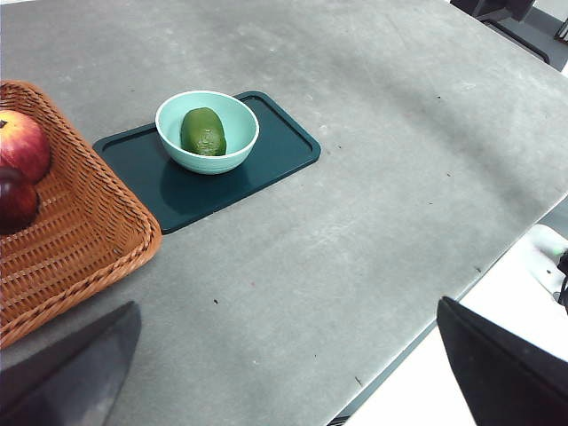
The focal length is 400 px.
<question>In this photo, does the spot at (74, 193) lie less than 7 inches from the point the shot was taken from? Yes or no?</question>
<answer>No.</answer>
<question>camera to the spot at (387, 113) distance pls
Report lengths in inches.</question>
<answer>~26.2 inches.</answer>
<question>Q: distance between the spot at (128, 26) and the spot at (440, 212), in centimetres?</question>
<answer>~58.3 centimetres.</answer>
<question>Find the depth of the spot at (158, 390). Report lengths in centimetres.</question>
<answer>~34.8 centimetres.</answer>
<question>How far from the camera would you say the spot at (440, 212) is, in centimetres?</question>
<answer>~54.6 centimetres.</answer>
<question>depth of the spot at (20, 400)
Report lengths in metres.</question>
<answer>~0.075 metres.</answer>
